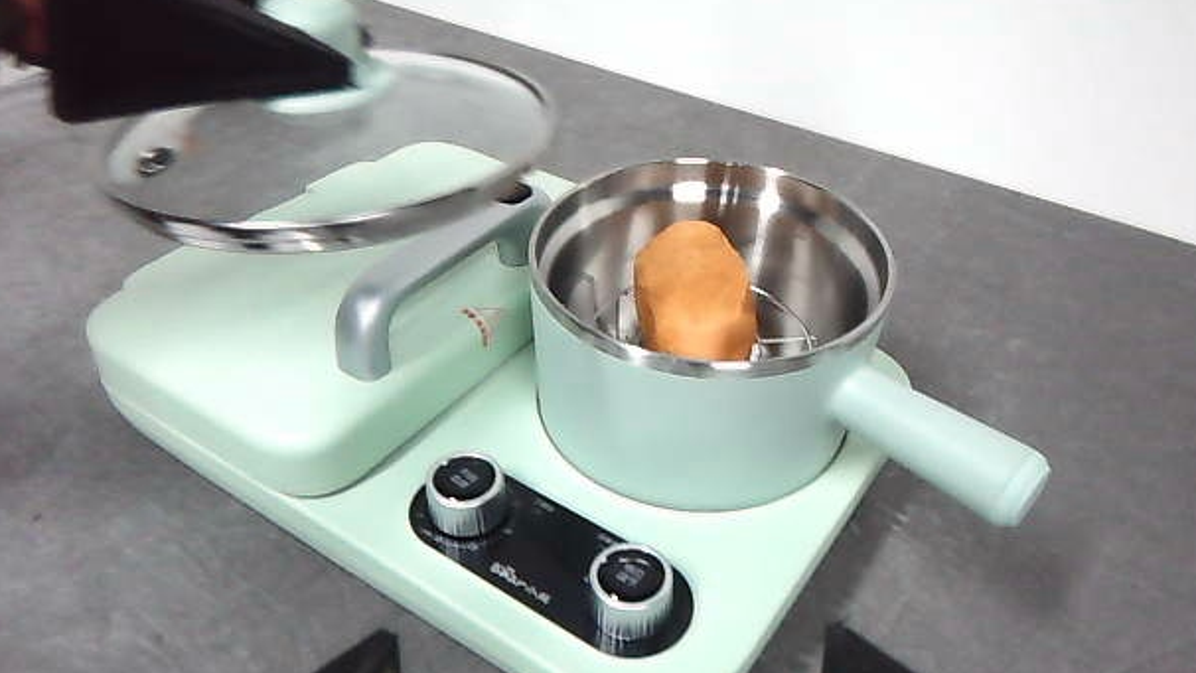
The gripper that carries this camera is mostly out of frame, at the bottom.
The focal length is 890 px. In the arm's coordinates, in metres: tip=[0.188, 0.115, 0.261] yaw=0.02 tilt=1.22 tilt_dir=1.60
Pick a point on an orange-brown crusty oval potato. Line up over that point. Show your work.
Orange-brown crusty oval potato: pixel (693, 293)
Where the gripper would land: below the picture
Offset right in the picture ~ 0.032 m
Offset up in the picture ~ 0.245 m
Picture right, in the arm's axes = (cos(yaw), sin(yaw)) = (cos(0.02), sin(0.02)) = (1.000, 0.020)
Picture up, in the arm's axes = (-sin(yaw), cos(yaw)) = (-0.020, 1.000)
Move = offset right * picture right + offset up * picture up = 0.032 * (1.000, 0.020) + 0.245 * (-0.020, 1.000) = (0.027, 0.246) m
Target = tip + move = (0.188, 0.115) + (0.027, 0.246) = (0.215, 0.361) m
Distance to move = sqrt(0.027**2 + 0.246**2) = 0.247 m
Already lined up (within 0.02 m)? 0.247 >= 0.02, so no
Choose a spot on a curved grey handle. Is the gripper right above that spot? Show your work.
Curved grey handle: pixel (364, 318)
Where the gripper would land: below the picture
Offset right in the picture ~ -0.108 m
Offset up in the picture ~ 0.248 m
Picture right, in the arm's axes = (cos(yaw), sin(yaw)) = (cos(0.02), sin(0.02)) = (1.000, 0.020)
Picture up, in the arm's axes = (-sin(yaw), cos(yaw)) = (-0.020, 1.000)
Move = offset right * picture right + offset up * picture up = -0.108 * (1.000, 0.020) + 0.248 * (-0.020, 1.000) = (-0.113, 0.246) m
Target = tip + move = (0.188, 0.115) + (-0.113, 0.246) = (0.075, 0.361) m
Distance to move = sqrt((-0.113)**2 + 0.246**2) = 0.271 m
Lined up (within 0.02 m)? 0.271 >= 0.02, so no
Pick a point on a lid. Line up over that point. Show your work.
Lid: pixel (156, 168)
Where the gripper would land: below the picture
Offset right in the picture ~ -0.194 m
Offset up in the picture ~ 0.288 m
Picture right, in the arm's axes = (cos(yaw), sin(yaw)) = (cos(0.02), sin(0.02)) = (1.000, 0.020)
Picture up, in the arm's axes = (-sin(yaw), cos(yaw)) = (-0.020, 1.000)
Move = offset right * picture right + offset up * picture up = -0.194 * (1.000, 0.020) + 0.288 * (-0.020, 1.000) = (-0.200, 0.284) m
Target = tip + move = (0.188, 0.115) + (-0.200, 0.284) = (-0.012, 0.399) m
Distance to move = sqrt((-0.200)**2 + 0.284**2) = 0.347 m
Already lined up (within 0.02 m)? 0.347 >= 0.02, so no
